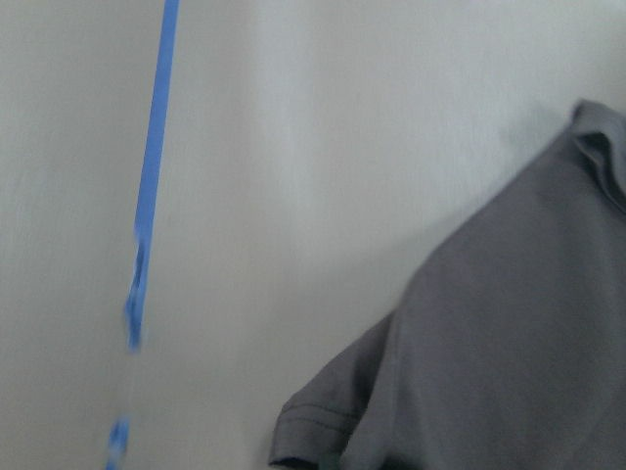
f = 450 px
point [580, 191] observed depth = 25.4 cm
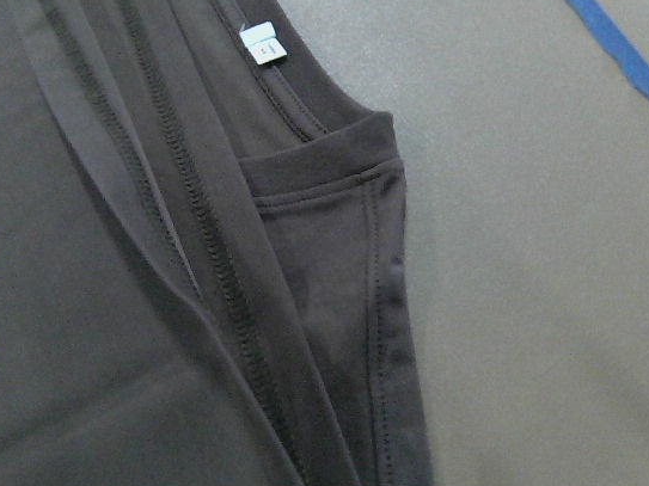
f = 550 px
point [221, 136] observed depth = 20.7 cm
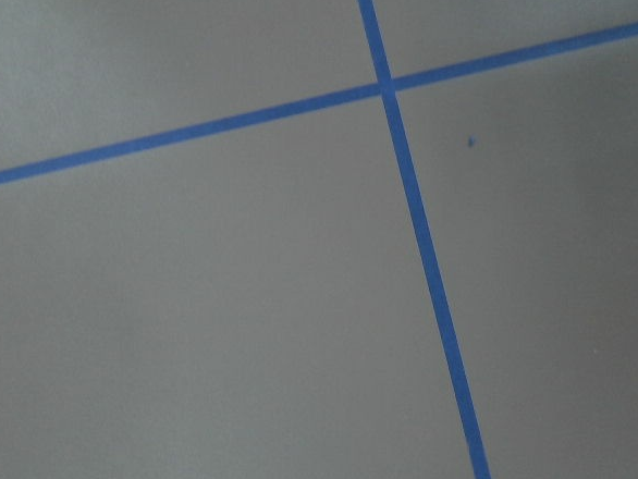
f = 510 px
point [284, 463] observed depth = 34.5 cm
